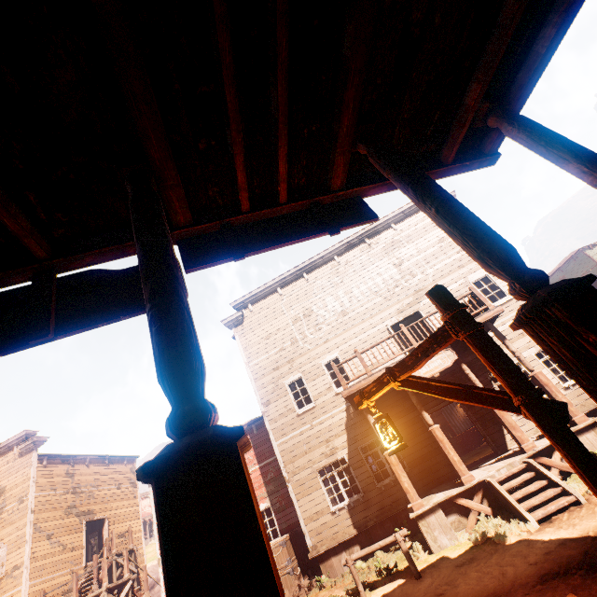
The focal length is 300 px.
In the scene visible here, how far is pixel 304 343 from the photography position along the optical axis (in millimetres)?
15125

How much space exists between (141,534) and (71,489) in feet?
21.1

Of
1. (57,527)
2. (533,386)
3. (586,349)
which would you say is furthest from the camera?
(57,527)

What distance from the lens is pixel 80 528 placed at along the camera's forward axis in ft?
59.2

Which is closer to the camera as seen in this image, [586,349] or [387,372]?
[586,349]

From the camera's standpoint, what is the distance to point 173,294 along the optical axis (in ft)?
5.06

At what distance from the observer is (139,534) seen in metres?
21.3

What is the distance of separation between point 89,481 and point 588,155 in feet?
90.2

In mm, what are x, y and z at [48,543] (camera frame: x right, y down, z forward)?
(-13532, 13279, 16188)

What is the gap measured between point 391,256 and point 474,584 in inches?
511

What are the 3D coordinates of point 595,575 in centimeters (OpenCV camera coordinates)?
(418, 389, 420)

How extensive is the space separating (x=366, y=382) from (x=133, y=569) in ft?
62.9

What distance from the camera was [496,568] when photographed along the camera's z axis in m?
5.70

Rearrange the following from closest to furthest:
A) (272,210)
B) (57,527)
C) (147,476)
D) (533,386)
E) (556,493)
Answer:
1. (147,476)
2. (533,386)
3. (272,210)
4. (556,493)
5. (57,527)

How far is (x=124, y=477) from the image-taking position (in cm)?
2262

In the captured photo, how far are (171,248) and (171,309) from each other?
50cm

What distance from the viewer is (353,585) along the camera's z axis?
8695 mm

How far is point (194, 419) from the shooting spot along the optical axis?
1.18 metres

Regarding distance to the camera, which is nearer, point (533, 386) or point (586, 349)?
point (586, 349)

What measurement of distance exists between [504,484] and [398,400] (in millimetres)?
4815

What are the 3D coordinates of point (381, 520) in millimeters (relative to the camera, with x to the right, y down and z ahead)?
(3081, 8210, 11016)

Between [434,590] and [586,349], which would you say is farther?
[434,590]

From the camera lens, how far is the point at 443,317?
275 centimetres
